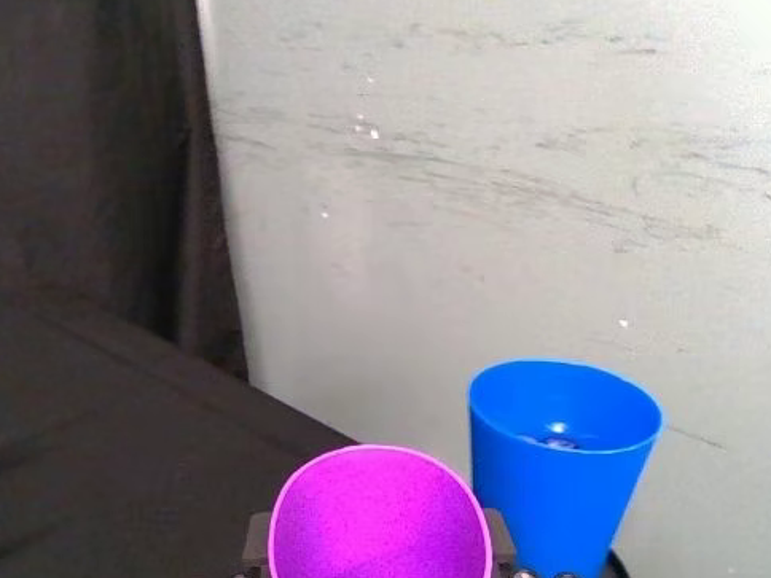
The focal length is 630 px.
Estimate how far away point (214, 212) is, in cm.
94.6
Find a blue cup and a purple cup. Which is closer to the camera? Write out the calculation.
Blue cup: at (563, 432), depth ≈ 24.7 cm
Purple cup: at (379, 540), depth ≈ 17.2 cm
Comparison: 17.2 < 24.7
Closer: purple cup
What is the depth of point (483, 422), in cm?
20.3
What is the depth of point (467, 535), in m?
0.156
